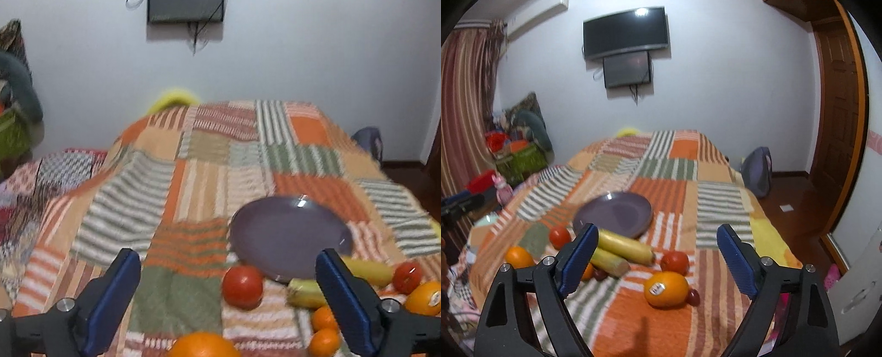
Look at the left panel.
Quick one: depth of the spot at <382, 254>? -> 35.9 cm
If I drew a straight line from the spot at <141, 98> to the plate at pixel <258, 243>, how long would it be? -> 128.4 cm
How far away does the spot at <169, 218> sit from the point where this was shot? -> 44.4 cm
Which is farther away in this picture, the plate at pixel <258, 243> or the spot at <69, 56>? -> the spot at <69, 56>
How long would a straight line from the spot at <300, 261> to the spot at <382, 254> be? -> 15.2 cm
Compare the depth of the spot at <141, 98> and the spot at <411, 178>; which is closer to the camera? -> the spot at <141, 98>
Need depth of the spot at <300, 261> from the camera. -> 34.9 cm
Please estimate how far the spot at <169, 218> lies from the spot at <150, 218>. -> 3.2 cm
